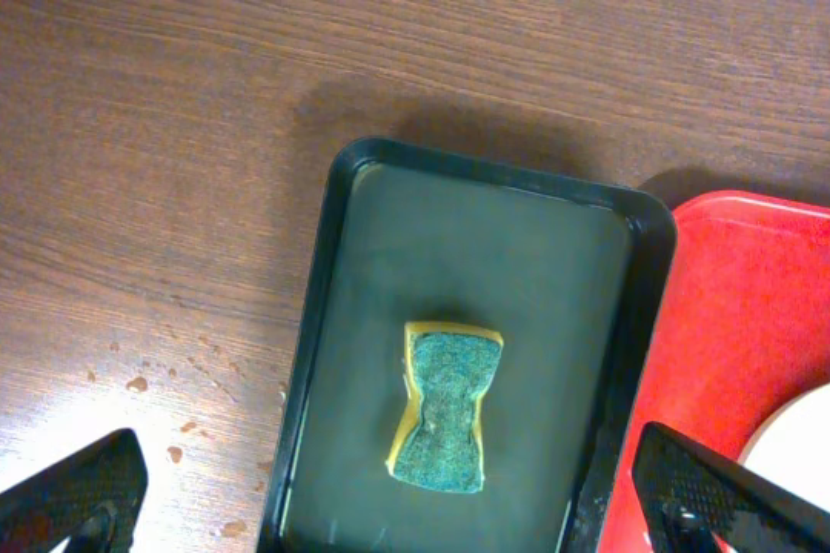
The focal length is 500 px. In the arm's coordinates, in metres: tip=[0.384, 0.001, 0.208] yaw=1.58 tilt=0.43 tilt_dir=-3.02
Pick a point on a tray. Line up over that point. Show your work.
Tray: pixel (469, 240)
Spot straight below the gripper: (408, 322)
Error right in the picture ≈ 0.036 m
Error up in the picture ≈ 0.051 m
Picture right, in the arm's axes = (cos(yaw), sin(yaw)) = (cos(1.58), sin(1.58)) = (-0.009, 1.000)
Picture up, in the arm's axes = (-sin(yaw), cos(yaw)) = (-1.000, -0.009)
Move = error right * picture right + error up * picture up = 0.036 * (-0.009, 1.000) + 0.051 * (-1.000, -0.009) = (-0.051, 0.036) m
Target = tip + move = (0.384, 0.001) + (-0.051, 0.036) = (0.333, 0.037) m
Distance to move = sqrt((-0.051)^2 + 0.036^2) = 0.062 m
Lined up before moving (within 0.02 m)? 0.062 >= 0.02, so no
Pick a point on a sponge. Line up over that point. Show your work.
Sponge: pixel (434, 461)
Spot straight below the gripper: (408, 322)
Error right in the picture ≈ 0.015 m
Error up in the picture ≈ -0.078 m
Picture right, in the arm's axes = (cos(yaw), sin(yaw)) = (cos(1.58), sin(1.58)) = (-0.009, 1.000)
Picture up, in the arm's axes = (-sin(yaw), cos(yaw)) = (-1.000, -0.009)
Move = error right * picture right + error up * picture up = 0.015 * (-0.009, 1.000) + (-0.078) * (-1.000, -0.009) = (0.078, 0.016) m
Target = tip + move = (0.384, 0.001) + (0.078, 0.016) = (0.462, 0.017) m
Distance to move = sqrt(0.078^2 + 0.016^2) = 0.080 m
Lined up before moving (within 0.02 m)? 0.080 >= 0.02, so no
